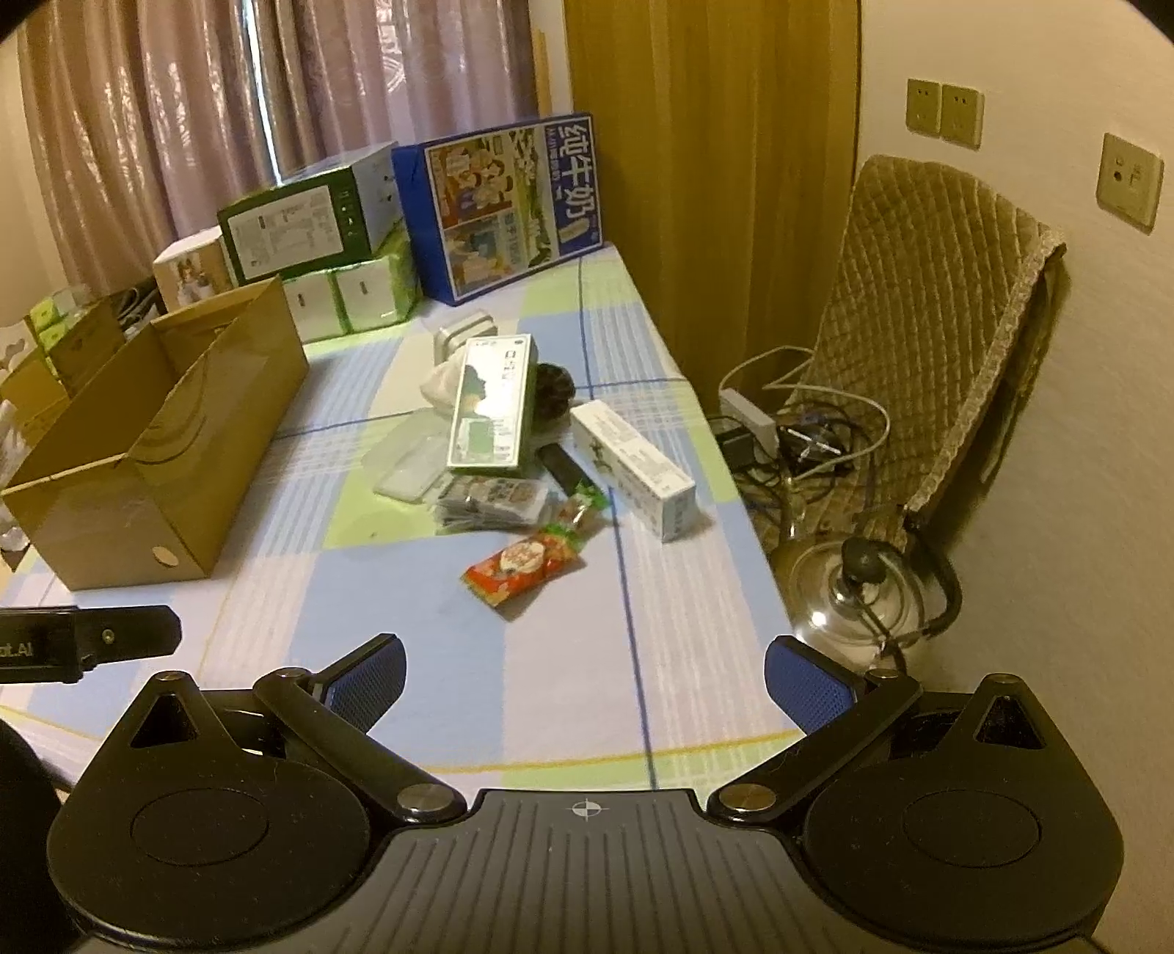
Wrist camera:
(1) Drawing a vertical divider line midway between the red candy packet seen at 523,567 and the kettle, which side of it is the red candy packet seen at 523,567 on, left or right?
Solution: Left.
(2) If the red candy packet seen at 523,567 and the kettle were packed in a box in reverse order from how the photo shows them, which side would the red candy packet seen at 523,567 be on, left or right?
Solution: Right.
